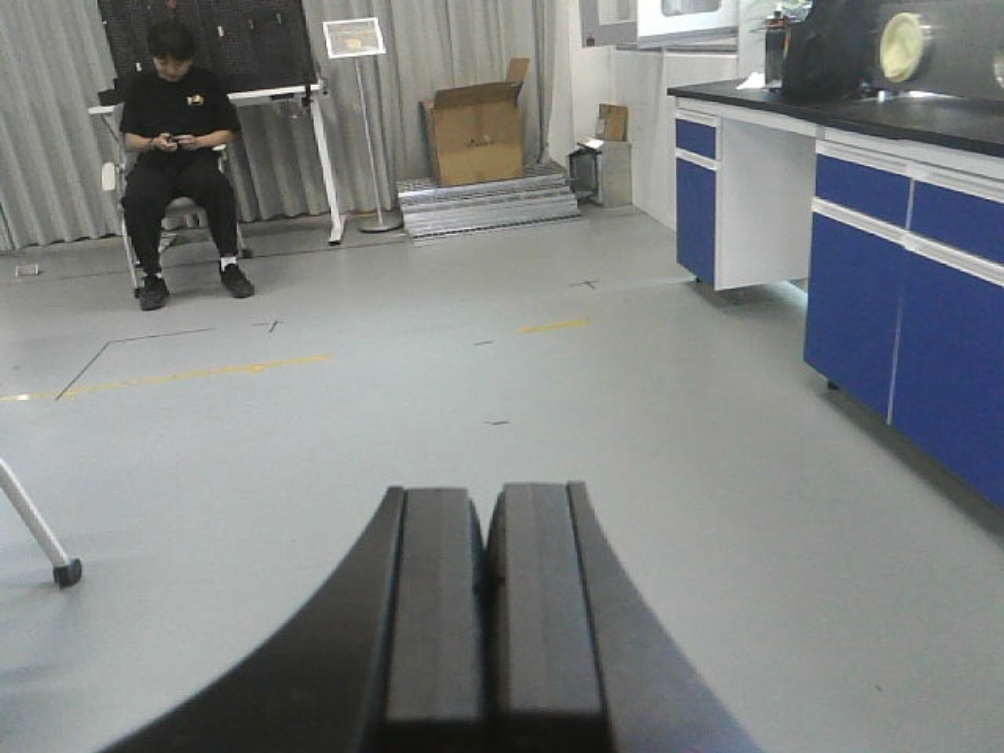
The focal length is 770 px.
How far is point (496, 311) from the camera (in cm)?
301.5
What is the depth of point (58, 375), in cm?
280.3
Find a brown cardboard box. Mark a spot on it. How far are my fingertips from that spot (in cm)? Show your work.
Where the fingertips would meet: at (485, 533), depth ≈ 12.0 cm
Brown cardboard box: at (472, 121), depth ≈ 434.0 cm
Forward = object depth - fingertip depth = 434.0 - 12.0 = 422.0 cm
Right of the fingertips ≈ -6.2 cm
Down from the fingertips ≈ -125.6 cm
Straight-line distance = √(forward² + right² + down²) = √(422.0² + (-6.2)² + (-125.6)²) = 440.3 cm
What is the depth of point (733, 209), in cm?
265.7
